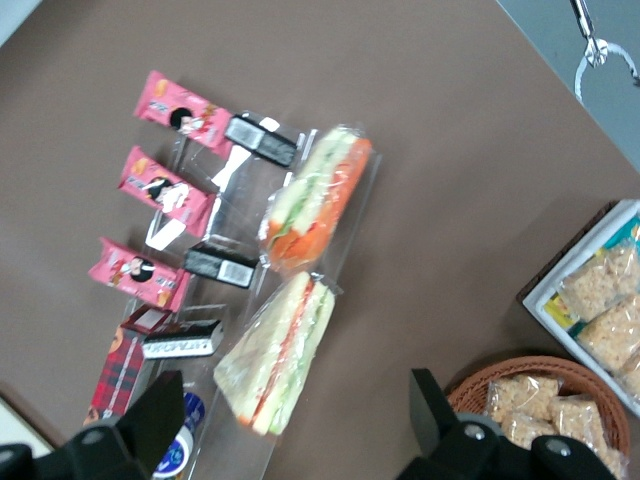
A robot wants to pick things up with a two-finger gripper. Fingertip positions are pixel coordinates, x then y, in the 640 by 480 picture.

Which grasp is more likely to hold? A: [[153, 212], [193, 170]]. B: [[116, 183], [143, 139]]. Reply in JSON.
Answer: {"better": "A", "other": "slips"}

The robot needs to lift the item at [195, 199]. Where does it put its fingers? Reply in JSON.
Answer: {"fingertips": [[159, 213], [186, 168]]}

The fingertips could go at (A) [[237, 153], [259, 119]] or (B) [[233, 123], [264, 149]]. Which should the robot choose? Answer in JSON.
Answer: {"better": "A", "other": "finger_hits_object"}

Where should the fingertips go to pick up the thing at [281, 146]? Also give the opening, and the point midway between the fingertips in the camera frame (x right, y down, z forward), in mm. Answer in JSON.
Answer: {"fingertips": [[253, 166], [274, 123]], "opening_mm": 51, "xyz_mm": [-65, -103, 415]}

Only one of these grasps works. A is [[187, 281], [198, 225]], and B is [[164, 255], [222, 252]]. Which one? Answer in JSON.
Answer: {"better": "A", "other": "finger_hits_object"}

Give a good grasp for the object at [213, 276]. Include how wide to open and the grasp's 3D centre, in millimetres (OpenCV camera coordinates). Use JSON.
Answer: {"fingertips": [[219, 284], [231, 241]], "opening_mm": 51, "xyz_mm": [-111, 25, 430]}

